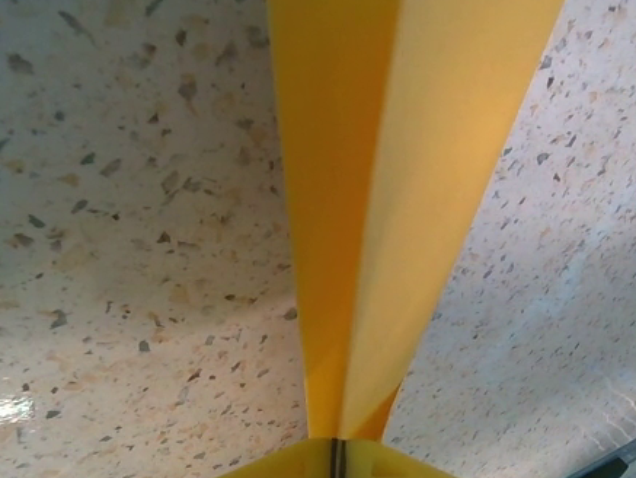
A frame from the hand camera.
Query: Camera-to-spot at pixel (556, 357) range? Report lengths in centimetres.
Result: The spot at pixel (556, 357) sits about 22.5 cm away.
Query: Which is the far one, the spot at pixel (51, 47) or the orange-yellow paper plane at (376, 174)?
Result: The orange-yellow paper plane at (376, 174) sits farther back.
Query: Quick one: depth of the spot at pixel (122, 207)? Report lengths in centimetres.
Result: Somewhere near 8.3 cm.
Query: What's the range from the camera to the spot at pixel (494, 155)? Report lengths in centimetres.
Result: 12.1 cm, roughly.
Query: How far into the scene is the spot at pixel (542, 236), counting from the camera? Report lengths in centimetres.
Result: It's about 15.9 cm away.
